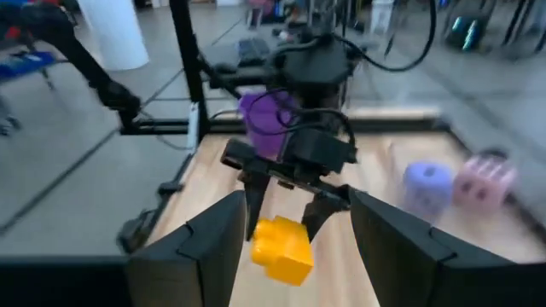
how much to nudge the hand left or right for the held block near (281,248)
Left by 0.3 cm.
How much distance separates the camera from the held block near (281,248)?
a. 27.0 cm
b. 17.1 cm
a
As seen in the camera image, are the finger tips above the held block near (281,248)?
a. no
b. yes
b
